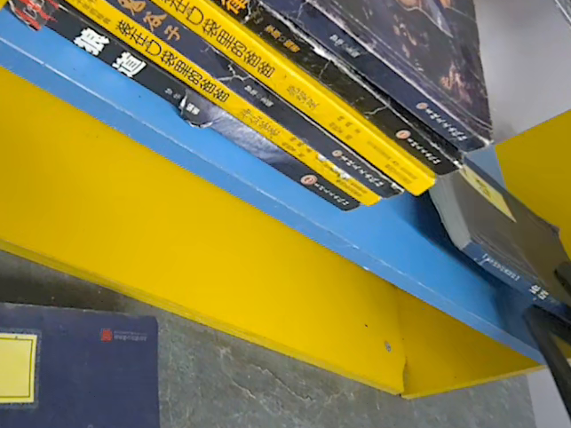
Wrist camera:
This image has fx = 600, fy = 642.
Looking from the camera, how much further away is the point at (373, 362) than the point at (567, 289) (cm)? Use a full sentence.
=> The depth gap between the point at (567, 289) and the farther point at (373, 362) is 15.9 cm.
Which of the point at (166, 258) or the point at (320, 14) is the shorter distance from the camera? Use a full sentence.
=> In the comparison between the point at (166, 258) and the point at (320, 14), the closer to the camera is the point at (320, 14).
Estimate the distance between the camera and the point at (208, 19). Use cm. Use a full sentence.
=> Seen from the camera, the point at (208, 19) lies at a depth of 21.4 cm.
How far back from the point at (212, 19) is the point at (330, 241) along the optical axis (cm)? Use a full sentence.
=> With the point at (212, 19) set to zero depth, the point at (330, 241) sits at 12.2 cm.
Give me the direct distance from the point at (212, 19) to the point at (567, 289). Use cm. Use a full sentence.
=> The actual distance between the point at (212, 19) and the point at (567, 289) is close to 29.6 cm.
